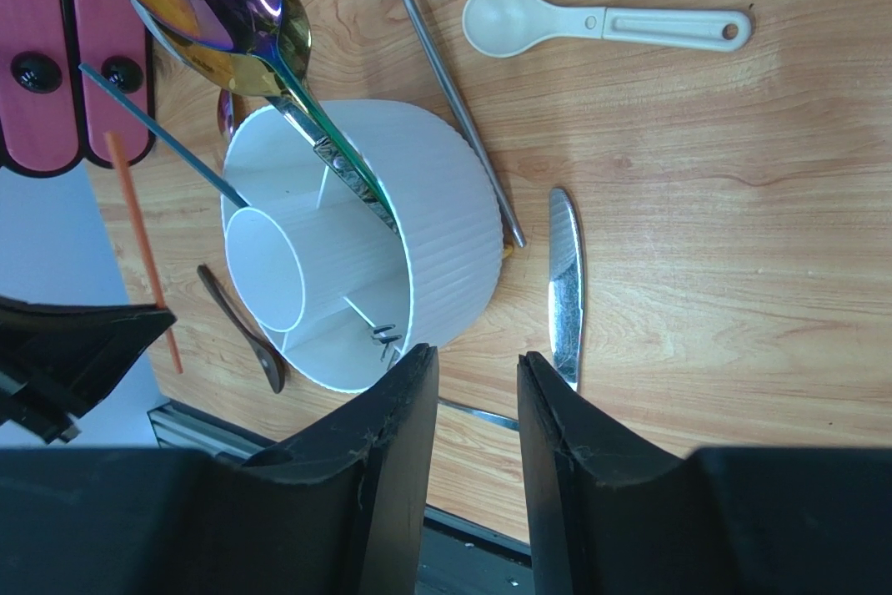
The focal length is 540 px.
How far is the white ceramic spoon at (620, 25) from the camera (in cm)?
25.0
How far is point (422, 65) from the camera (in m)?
0.311
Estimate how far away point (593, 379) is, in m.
0.307
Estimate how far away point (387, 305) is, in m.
0.273
